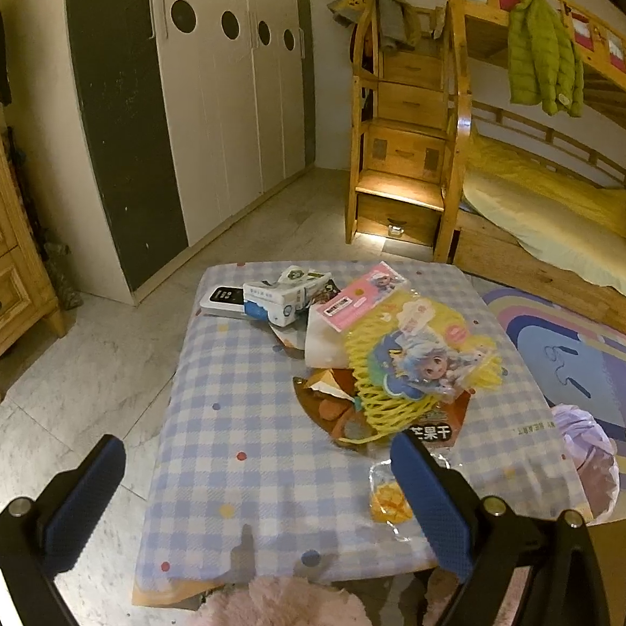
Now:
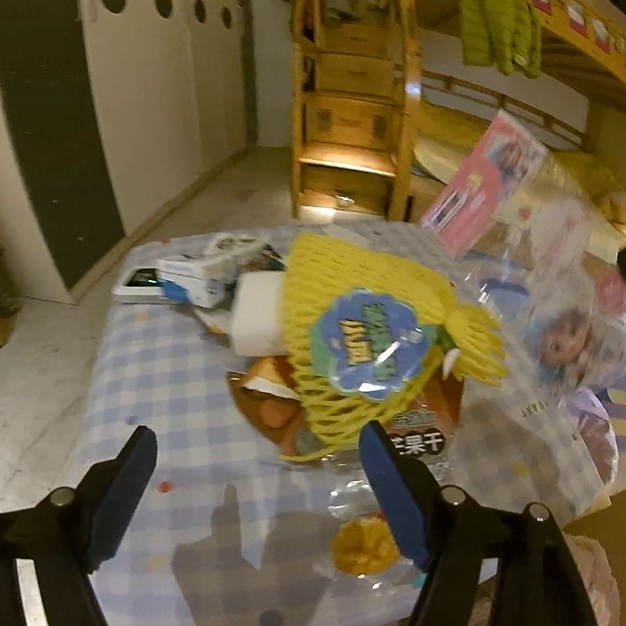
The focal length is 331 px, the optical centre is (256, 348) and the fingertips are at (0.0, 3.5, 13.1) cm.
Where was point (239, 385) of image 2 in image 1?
[303, 387]
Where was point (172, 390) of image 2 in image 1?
[249, 387]
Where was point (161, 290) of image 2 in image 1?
[243, 308]
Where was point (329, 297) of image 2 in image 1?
[381, 332]
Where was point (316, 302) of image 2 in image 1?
[372, 335]
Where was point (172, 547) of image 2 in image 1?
[239, 499]
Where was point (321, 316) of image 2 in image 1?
[375, 345]
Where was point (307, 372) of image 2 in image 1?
[364, 382]
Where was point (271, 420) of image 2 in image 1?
[326, 414]
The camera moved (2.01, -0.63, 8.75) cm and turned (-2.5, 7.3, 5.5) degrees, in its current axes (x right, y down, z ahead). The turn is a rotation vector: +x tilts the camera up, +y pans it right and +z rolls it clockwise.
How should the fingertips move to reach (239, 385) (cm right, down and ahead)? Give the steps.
Match in image 1: (303, 387)
Lens distortion: too large to triangulate
Estimated depth ~ 25.5 cm
Right of the camera = (x - centre x) * depth / focal length = (239 - 256) * 25.5 / 331 = -1.3 cm
Down from the camera = (y - centre y) * depth / focal length = (385 - 348) * 25.5 / 331 = 2.9 cm
Offset = (right, down, depth) - fingertips = (-1.3, 2.9, 25.5) - (0.0, 3.5, 13.1) = (-1.3, -0.6, 12.4) cm
Would the fingertips close on that exact spot? no
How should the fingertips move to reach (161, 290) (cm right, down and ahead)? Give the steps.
Match in image 1: (243, 308)
Lens distortion: too large to triangulate
Estimated depth ~ 33.4 cm
Right of the camera ~ -10.0 cm
Down from the camera ~ -6.1 cm
Offset = (right, down, depth) - fingertips = (-10.0, -6.1, 33.4) - (0.0, 3.5, 13.1) = (-10.0, -9.6, 20.3) cm
Would the fingertips close on that exact spot? no
